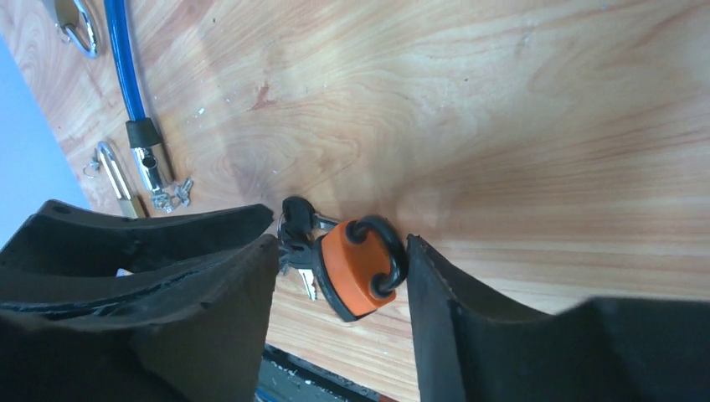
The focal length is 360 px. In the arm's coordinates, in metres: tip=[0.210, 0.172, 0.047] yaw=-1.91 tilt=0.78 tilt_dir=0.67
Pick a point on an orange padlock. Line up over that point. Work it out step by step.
Orange padlock: pixel (361, 264)
Where the gripper would land: (354, 231)
Error right in the picture: about 0.007 m
Error up in the picture: about -0.011 m
Picture right, in the arm's axes = (cos(yaw), sin(yaw)) = (cos(-1.91), sin(-1.91)) = (-0.333, -0.943)
Picture up, in the arm's axes = (-sin(yaw), cos(yaw)) = (0.943, -0.333)
Move = error right * picture right + error up * picture up = 0.007 * (-0.333, -0.943) + (-0.011) * (0.943, -0.333) = (-0.013, -0.003) m
Target = tip + move = (0.210, 0.172) + (-0.013, -0.003) = (0.197, 0.169) m
Distance to move = sqrt((-0.013)^2 + (-0.003)^2) = 0.013 m
Lined up already (within 0.02 m)? 0.013 < 0.02, so yes
